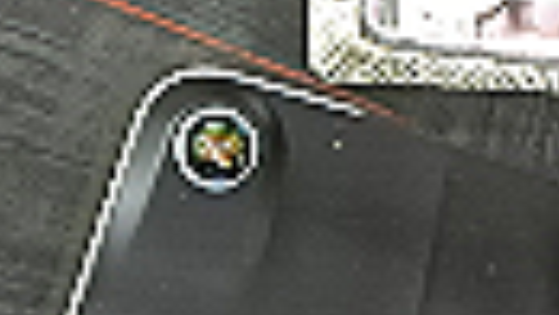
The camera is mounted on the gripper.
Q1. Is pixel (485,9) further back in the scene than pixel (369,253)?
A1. Yes.

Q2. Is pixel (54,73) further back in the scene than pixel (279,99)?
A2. Yes.

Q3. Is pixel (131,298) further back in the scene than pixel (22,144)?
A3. No.

